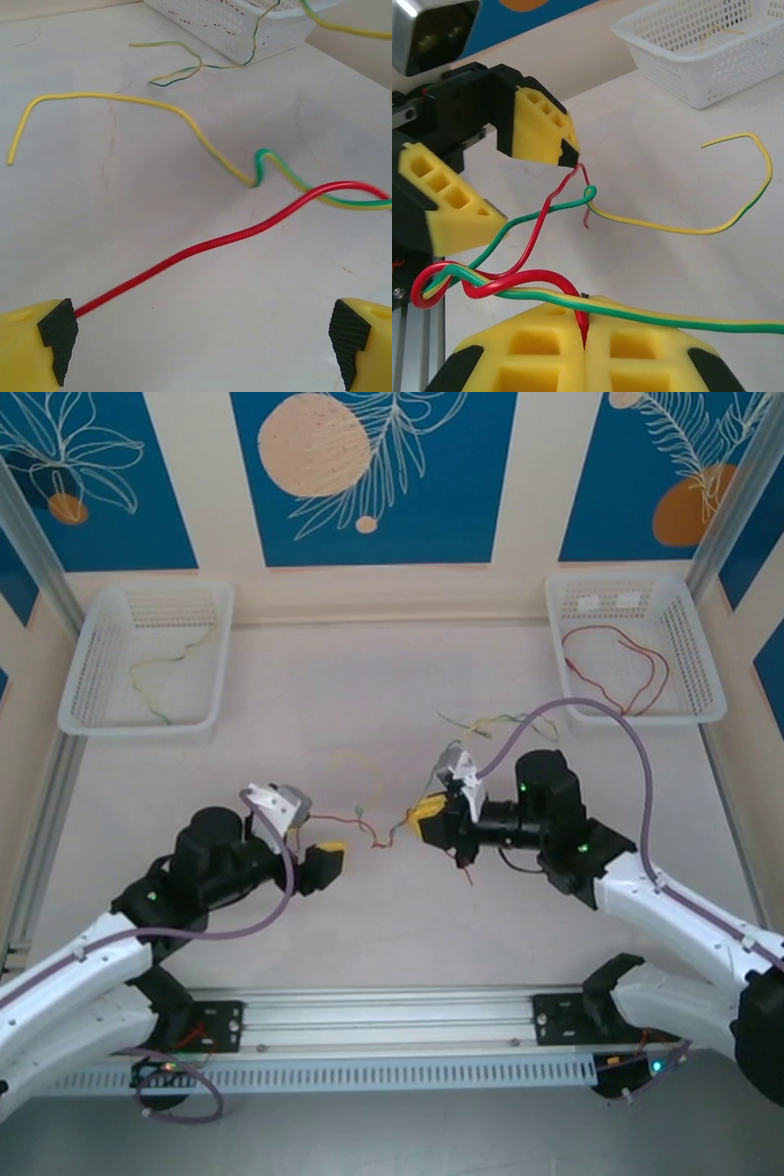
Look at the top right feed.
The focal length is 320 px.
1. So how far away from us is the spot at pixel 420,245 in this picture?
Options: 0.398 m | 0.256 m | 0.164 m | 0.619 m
0.164 m
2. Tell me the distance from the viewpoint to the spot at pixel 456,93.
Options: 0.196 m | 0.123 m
0.196 m
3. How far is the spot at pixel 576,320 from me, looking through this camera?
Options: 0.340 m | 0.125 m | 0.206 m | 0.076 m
0.076 m
